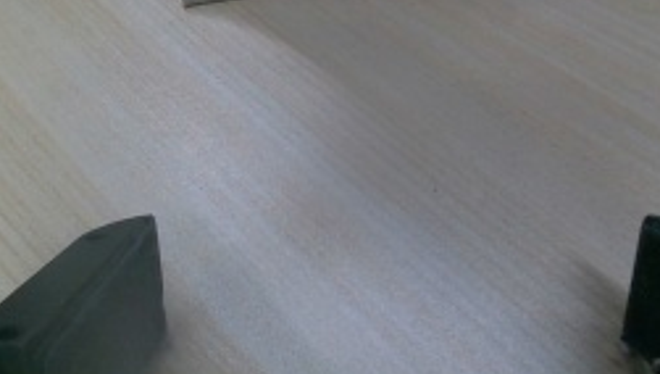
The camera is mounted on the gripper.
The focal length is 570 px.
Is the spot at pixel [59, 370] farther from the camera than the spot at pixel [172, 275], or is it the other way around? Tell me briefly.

Farther: the spot at pixel [172, 275]

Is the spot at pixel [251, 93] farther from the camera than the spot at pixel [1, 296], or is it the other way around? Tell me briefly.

Farther: the spot at pixel [251, 93]

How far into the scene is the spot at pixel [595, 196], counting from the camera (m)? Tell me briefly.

I'd estimate 0.115 m.

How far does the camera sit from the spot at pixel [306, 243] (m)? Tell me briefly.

Maybe 0.111 m.

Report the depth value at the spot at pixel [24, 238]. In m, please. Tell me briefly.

The spot at pixel [24, 238] sits about 0.113 m away.

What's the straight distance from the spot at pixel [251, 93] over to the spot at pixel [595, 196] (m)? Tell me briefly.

Estimated: 0.077 m.

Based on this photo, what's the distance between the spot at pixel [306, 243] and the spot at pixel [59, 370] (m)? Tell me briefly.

Roughly 0.056 m in a straight line.

